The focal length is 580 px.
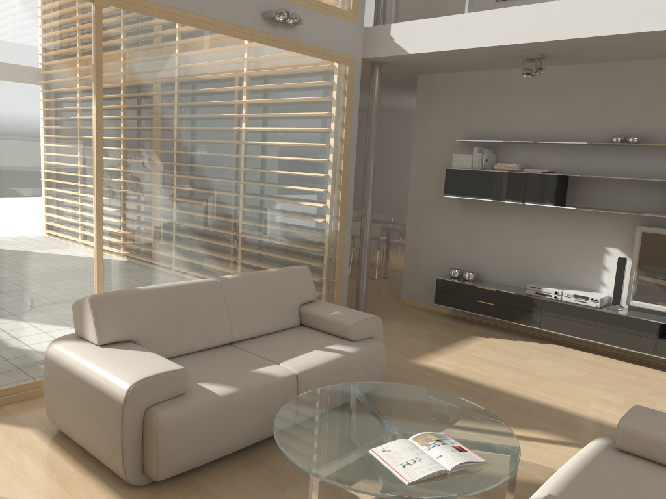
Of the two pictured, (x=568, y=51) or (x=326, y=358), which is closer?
(x=326, y=358)

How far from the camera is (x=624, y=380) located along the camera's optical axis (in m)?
4.78

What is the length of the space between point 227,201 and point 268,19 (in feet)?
5.15

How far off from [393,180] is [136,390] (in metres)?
9.35

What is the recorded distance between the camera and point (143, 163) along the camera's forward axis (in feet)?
13.7

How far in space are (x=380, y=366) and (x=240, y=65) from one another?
2655 mm

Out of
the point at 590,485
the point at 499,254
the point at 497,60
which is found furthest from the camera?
the point at 499,254

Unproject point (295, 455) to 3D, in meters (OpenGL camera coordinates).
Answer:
(-0.16, -0.91, -2.54)

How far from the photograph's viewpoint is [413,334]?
18.9 ft

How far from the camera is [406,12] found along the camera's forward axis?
670 centimetres

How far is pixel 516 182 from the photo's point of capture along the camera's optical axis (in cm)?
567

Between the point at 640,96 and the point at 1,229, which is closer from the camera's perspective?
the point at 1,229

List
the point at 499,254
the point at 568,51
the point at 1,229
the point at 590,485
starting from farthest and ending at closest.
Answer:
the point at 499,254
the point at 568,51
the point at 1,229
the point at 590,485

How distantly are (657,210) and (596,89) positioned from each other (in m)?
1.26

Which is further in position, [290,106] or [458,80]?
[458,80]

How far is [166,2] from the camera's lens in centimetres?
414

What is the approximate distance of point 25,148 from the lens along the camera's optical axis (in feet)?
11.8

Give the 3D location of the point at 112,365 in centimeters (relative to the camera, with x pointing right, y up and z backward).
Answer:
(-113, -59, -295)

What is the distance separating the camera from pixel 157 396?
9.39ft

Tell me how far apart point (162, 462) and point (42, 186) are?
6.56 feet

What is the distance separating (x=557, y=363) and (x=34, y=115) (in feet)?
14.9

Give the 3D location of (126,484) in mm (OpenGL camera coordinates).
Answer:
(-1038, -1181, -2898)

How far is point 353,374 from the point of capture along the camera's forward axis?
3.80 m
